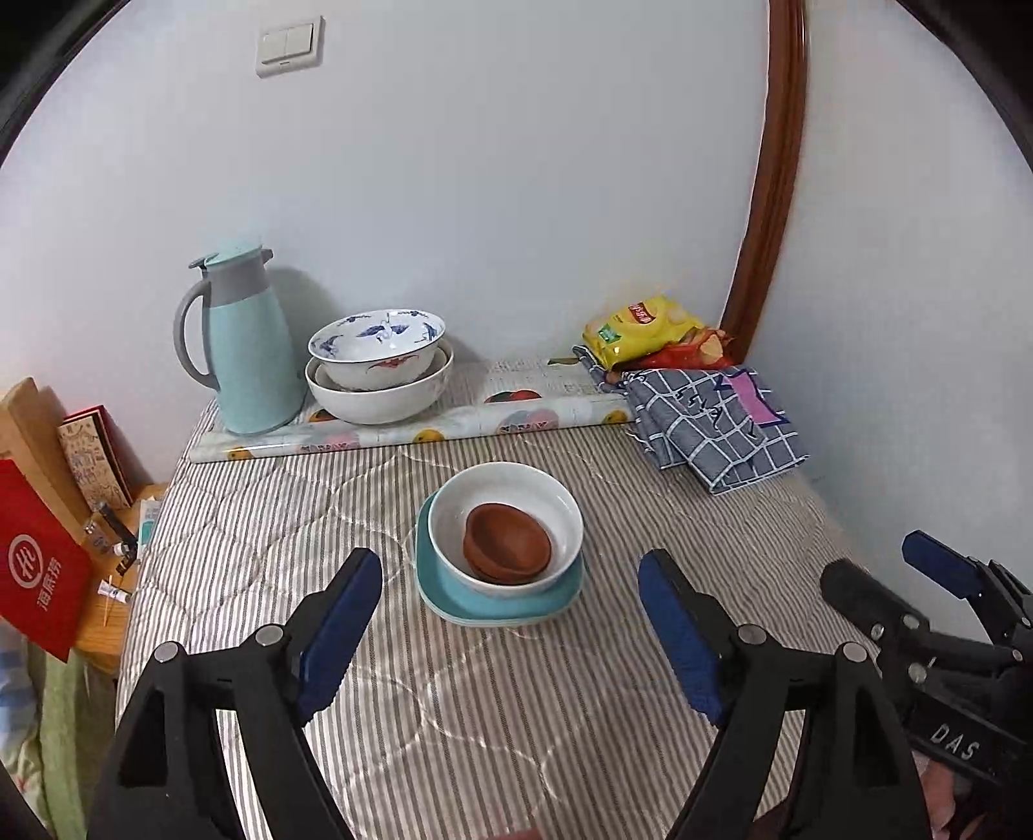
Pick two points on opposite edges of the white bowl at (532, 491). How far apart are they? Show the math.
True span ≈ 12.0 cm
Edge pixels: (437, 551), (577, 505)
Span in the image = √((577 − 437)² + (551 − 505)²) = 147 px
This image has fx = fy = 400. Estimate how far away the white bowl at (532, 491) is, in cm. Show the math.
Depth = focal length × true span ÷ span in the image = 400 × 12.0 ÷ 147 = 32.7 cm
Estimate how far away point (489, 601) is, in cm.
31.7
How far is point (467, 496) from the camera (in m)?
0.34
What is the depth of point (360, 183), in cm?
41.7
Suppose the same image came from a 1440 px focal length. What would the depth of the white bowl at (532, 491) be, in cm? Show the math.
Depth = focal length × true span ÷ span in the image = 1440 × 12.0 ÷ 147 = 117.6 cm
